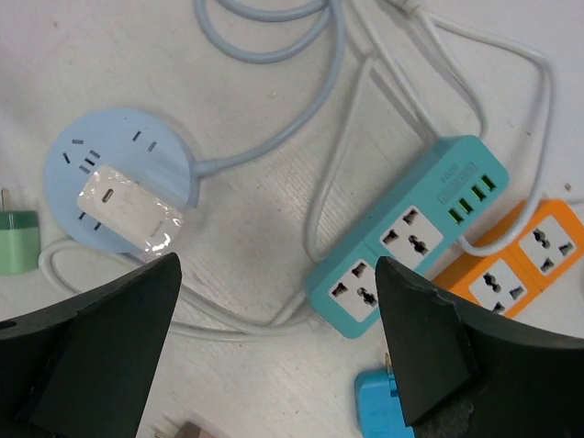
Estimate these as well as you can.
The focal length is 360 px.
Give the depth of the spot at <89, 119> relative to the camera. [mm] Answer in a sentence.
It's 246 mm away.

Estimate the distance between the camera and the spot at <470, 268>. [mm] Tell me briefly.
Depth: 263 mm.

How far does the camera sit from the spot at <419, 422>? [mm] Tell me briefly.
101 mm from the camera.

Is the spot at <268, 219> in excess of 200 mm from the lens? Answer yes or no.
Yes

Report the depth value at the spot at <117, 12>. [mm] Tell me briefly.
Roughly 274 mm from the viewpoint.

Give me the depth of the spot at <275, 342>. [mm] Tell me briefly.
283 mm.

